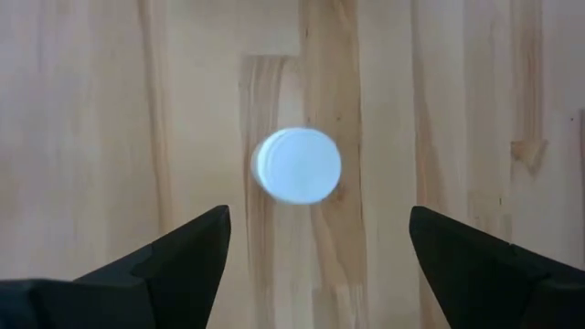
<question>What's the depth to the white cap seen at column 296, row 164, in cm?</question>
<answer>14.3 centimeters</answer>
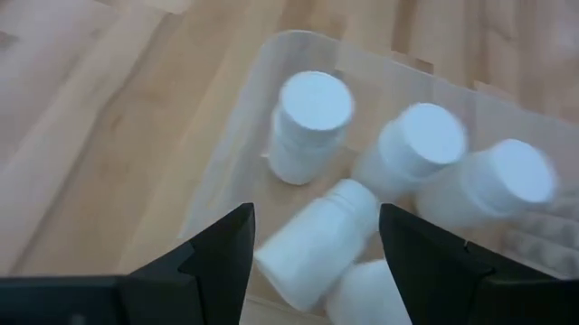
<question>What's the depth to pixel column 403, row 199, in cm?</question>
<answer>21.7 centimeters</answer>
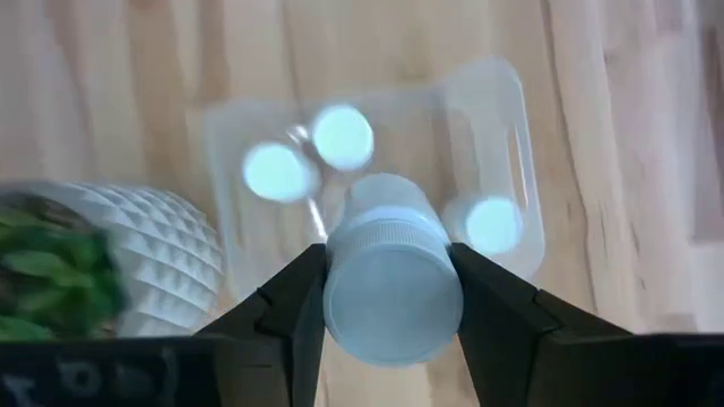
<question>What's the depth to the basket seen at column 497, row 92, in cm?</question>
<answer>30.6 centimeters</answer>
